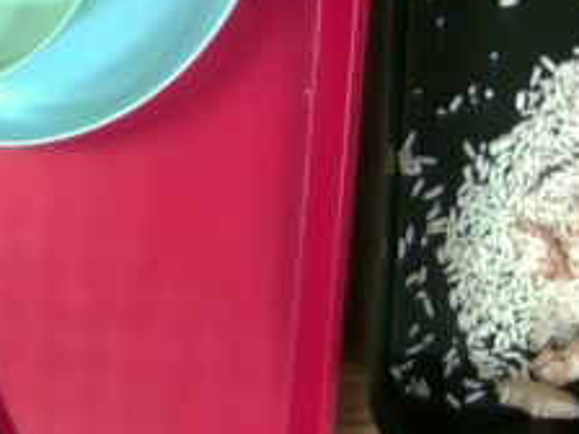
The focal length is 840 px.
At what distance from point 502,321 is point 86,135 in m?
0.158

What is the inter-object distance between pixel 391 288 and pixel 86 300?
0.110m

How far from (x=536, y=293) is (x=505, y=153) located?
4.8 cm

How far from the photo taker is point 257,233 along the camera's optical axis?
310 mm

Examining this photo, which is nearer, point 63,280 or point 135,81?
point 135,81

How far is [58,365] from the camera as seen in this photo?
0.318 meters

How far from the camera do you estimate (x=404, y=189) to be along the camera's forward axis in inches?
12.09

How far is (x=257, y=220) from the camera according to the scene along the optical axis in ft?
1.017

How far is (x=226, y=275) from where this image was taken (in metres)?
0.313

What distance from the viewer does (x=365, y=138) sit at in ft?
1.003

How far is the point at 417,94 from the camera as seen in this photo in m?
0.304

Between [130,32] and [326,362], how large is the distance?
135mm

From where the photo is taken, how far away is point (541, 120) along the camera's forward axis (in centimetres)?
30.3

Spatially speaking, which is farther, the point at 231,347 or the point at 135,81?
the point at 231,347

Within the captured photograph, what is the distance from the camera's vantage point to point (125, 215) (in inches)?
12.23

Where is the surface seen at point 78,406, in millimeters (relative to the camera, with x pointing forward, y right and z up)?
(320, -81, -74)

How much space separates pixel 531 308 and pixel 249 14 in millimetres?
138

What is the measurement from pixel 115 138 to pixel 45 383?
10.1cm

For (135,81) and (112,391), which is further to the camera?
(112,391)

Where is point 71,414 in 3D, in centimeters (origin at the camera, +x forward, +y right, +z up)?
(32.0, -8.4, -7.8)

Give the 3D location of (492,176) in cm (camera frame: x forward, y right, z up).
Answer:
(30.6, 6.5, 1.3)
